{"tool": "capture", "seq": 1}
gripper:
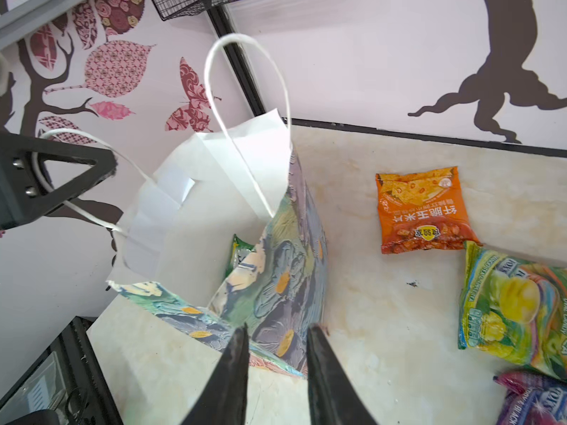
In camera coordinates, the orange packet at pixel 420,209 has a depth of 40.8 cm.
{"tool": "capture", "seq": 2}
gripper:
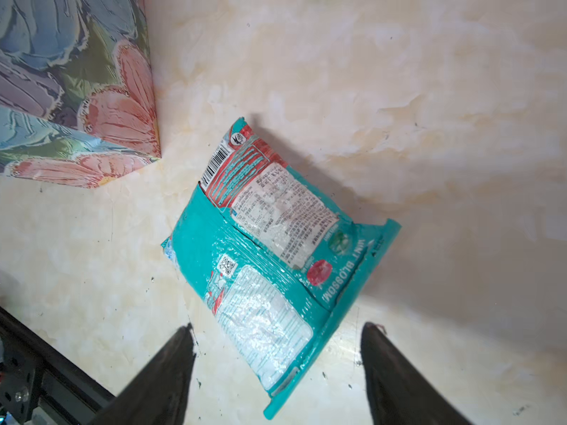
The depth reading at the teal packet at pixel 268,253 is 14.7 cm.
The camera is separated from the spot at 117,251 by 25.1 cm.
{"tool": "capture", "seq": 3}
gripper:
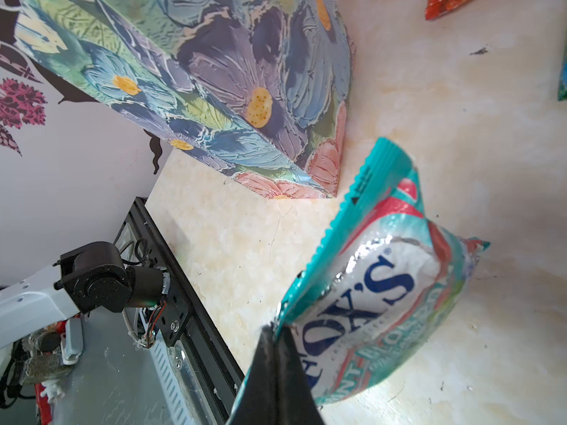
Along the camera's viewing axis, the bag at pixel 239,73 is 14.8 cm out.
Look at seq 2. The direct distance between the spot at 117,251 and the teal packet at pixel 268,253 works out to 19.8 cm.
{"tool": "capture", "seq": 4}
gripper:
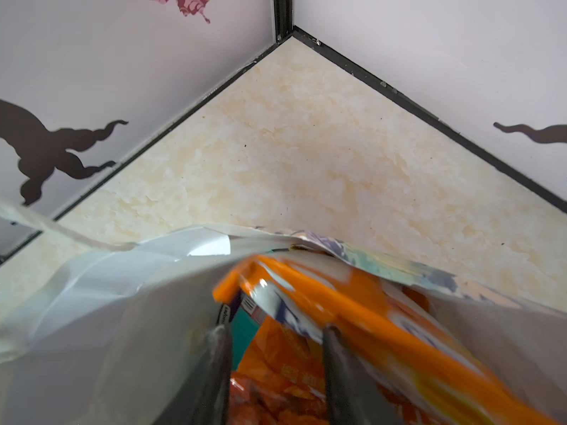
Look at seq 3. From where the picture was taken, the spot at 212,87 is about 14.0 cm away.
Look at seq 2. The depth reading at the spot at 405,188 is 15.6 cm.
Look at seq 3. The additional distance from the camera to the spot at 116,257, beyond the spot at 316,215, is 5.9 cm.
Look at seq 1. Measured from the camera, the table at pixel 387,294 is 36.8 cm away.
